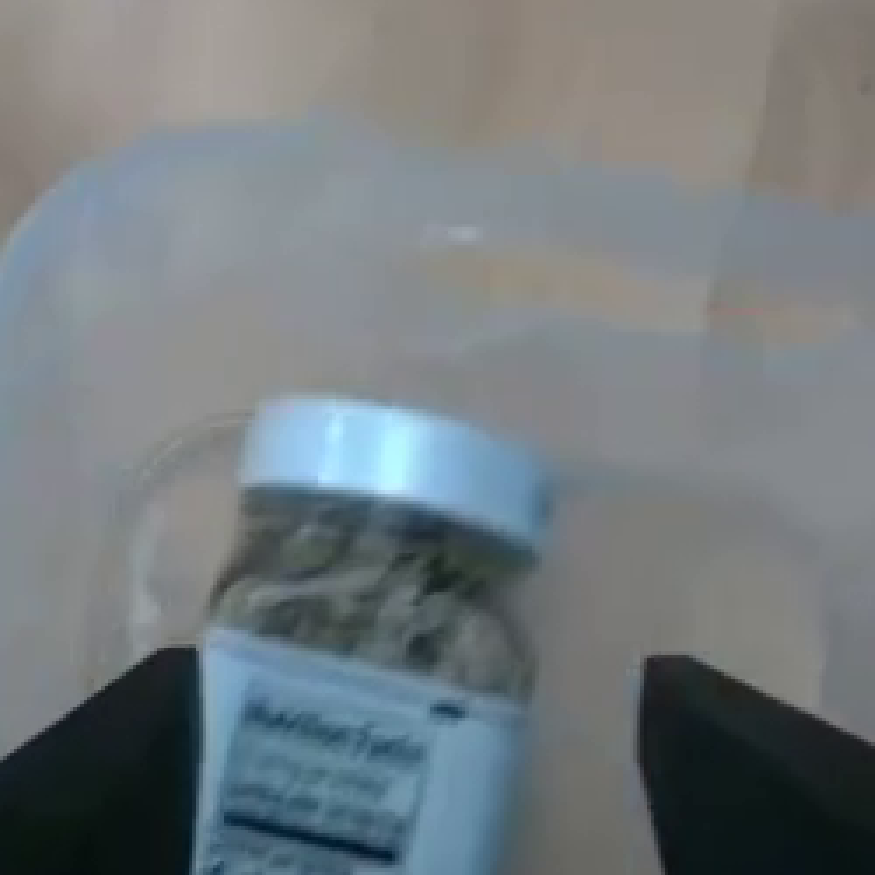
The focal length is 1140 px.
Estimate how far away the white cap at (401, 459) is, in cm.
14.2
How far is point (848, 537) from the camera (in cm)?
19.9
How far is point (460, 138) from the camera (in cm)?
20.3
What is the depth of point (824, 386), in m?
0.20
